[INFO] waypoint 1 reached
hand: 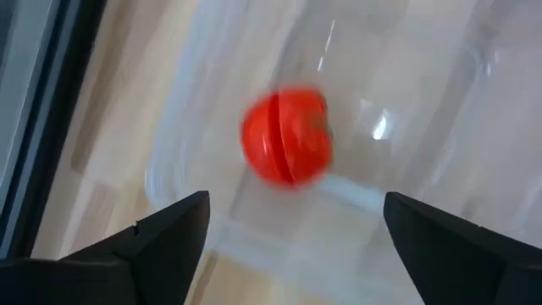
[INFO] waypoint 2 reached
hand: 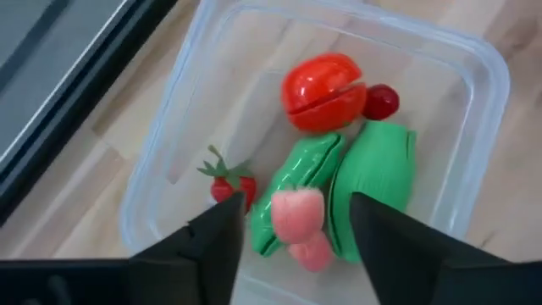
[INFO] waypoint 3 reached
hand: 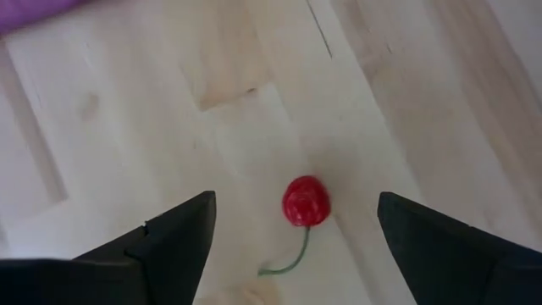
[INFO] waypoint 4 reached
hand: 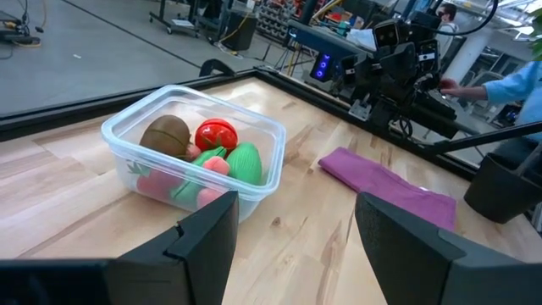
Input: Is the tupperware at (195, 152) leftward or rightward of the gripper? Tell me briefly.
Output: I'd say left.
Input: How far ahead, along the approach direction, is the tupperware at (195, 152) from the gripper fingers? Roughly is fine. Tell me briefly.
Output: Approximately 217 millimetres.
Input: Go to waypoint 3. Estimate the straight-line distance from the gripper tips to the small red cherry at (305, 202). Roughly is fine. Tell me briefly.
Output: Estimated at 22 millimetres.
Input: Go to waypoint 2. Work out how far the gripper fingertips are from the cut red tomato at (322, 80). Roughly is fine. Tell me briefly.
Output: I estimate 110 millimetres.
